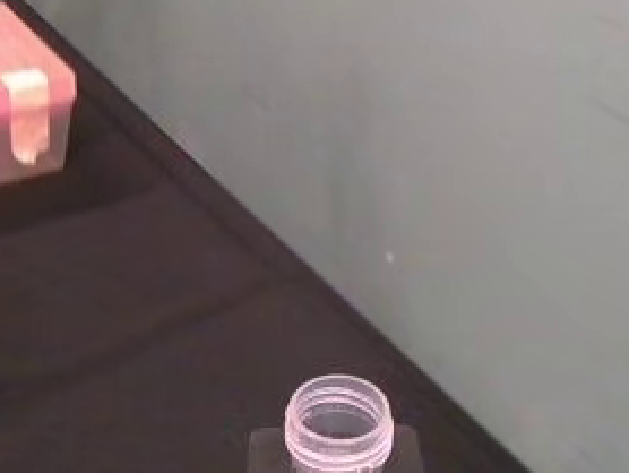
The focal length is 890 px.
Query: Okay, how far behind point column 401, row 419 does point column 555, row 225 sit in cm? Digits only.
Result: 38.6
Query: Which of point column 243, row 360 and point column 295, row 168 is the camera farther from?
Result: point column 295, row 168
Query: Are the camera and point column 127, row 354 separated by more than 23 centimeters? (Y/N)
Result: Y
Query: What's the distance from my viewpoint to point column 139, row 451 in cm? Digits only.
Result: 33.4
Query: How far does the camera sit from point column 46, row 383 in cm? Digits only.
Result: 34.7
